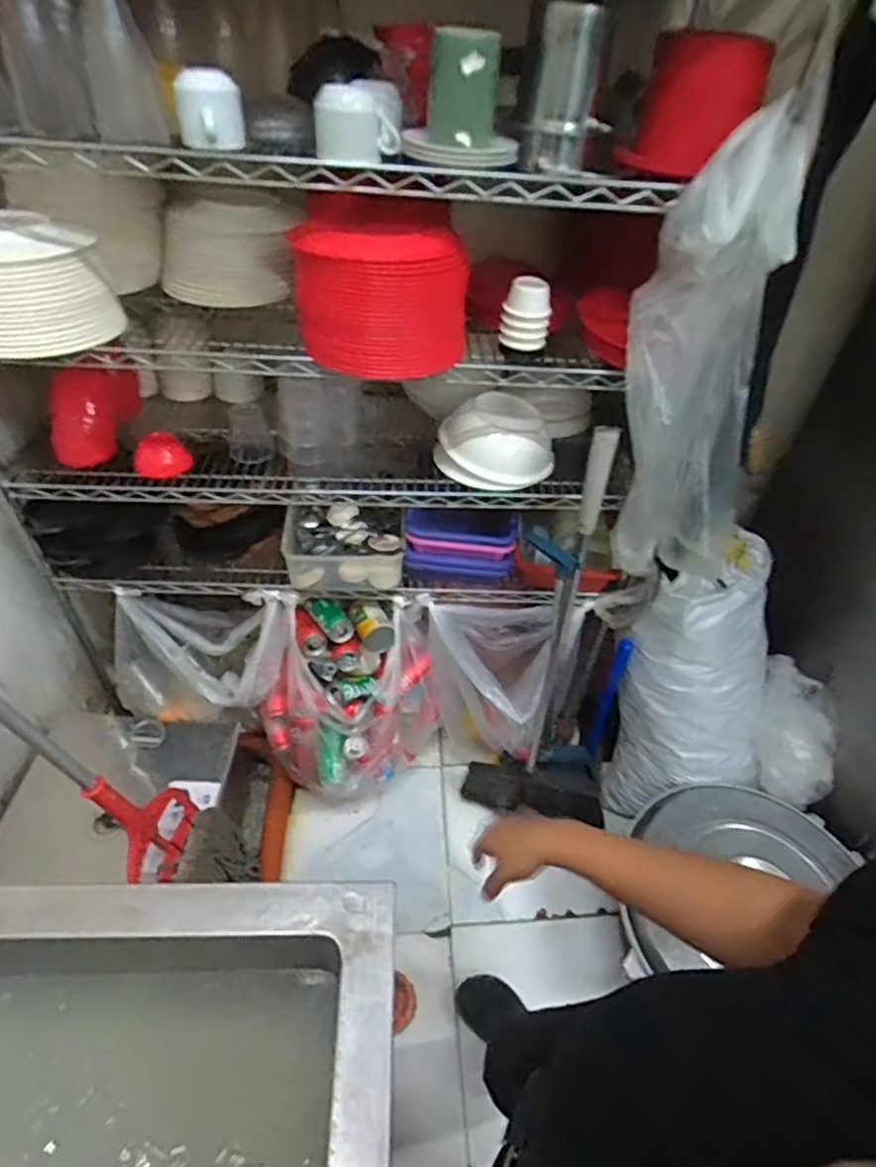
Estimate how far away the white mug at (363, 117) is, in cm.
77.8
